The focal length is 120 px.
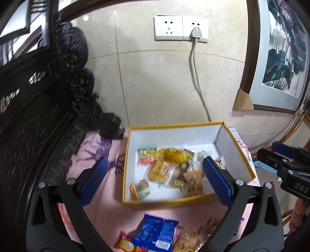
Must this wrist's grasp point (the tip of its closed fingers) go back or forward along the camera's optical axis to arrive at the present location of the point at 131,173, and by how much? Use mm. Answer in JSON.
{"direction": "forward", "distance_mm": 185}

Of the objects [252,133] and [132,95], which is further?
[252,133]

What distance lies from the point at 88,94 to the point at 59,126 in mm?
161

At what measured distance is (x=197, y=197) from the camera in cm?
19.2

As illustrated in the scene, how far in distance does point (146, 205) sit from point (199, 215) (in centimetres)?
16.9

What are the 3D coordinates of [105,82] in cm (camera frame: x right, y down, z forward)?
(-18.6, -15.9, 41.1)

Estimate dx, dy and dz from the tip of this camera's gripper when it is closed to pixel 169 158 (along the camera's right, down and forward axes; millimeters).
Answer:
(46, 73, 226)

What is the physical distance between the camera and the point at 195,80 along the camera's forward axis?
1.292ft

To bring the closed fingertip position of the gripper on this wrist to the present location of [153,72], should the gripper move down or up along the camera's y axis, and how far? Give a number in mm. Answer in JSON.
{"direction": "up", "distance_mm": 212}

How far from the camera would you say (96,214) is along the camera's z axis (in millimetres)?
246

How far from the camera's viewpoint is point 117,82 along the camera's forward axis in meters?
0.411

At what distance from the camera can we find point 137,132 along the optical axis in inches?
14.93

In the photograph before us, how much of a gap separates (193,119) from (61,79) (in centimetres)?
55.5

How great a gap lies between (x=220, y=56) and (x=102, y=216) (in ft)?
2.092

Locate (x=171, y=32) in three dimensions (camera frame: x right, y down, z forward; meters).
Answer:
(0.052, -0.281, 0.287)

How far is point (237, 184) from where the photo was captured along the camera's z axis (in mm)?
60

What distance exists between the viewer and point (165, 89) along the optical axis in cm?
42.4

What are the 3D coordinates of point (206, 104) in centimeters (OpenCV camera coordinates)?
(21.4, -7.7, 45.5)

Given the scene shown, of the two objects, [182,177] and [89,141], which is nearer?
[182,177]

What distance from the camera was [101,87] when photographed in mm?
425

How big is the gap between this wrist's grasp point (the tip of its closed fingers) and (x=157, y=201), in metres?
0.128

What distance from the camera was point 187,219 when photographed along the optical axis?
0.240m

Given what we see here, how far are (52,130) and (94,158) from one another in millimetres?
195

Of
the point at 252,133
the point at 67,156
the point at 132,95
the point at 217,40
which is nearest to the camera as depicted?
the point at 217,40

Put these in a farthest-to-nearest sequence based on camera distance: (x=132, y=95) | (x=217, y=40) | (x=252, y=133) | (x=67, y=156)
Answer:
(x=252, y=133)
(x=132, y=95)
(x=67, y=156)
(x=217, y=40)

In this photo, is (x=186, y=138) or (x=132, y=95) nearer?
(x=186, y=138)

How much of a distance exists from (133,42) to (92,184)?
39.4 centimetres
